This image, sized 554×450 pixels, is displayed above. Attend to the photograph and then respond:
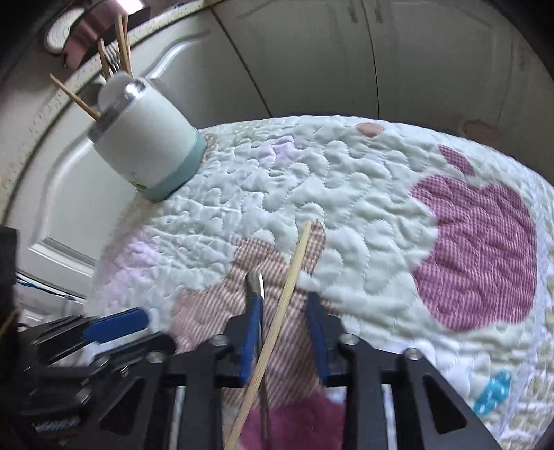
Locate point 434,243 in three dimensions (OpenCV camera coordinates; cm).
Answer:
(9.7, -0.1, 10.8)

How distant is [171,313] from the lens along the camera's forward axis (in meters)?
0.154

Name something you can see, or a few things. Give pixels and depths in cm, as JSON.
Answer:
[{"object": "thin pale bamboo chopstick", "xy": [294, 269], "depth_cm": 13.4}, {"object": "quilted patchwork cloth", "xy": [346, 207], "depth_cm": 13.8}, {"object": "slim shiny metal utensil", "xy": [256, 280], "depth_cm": 14.0}]

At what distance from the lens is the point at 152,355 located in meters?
0.064

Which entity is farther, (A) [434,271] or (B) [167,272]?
(B) [167,272]

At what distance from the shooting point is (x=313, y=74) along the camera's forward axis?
0.547 m

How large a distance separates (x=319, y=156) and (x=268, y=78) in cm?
72.1

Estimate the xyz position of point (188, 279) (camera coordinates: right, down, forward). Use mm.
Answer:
(-73, 27, 159)

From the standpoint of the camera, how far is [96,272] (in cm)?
22.5

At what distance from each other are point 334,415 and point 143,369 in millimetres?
102

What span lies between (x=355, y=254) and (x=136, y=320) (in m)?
0.169

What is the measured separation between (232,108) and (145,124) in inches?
23.17

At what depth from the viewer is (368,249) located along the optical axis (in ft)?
0.404

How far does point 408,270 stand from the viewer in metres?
0.110

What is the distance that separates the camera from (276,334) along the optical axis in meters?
0.122

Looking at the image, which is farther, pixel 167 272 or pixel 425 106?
pixel 425 106

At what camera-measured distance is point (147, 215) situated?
8.70 inches

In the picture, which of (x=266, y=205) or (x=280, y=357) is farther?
(x=266, y=205)
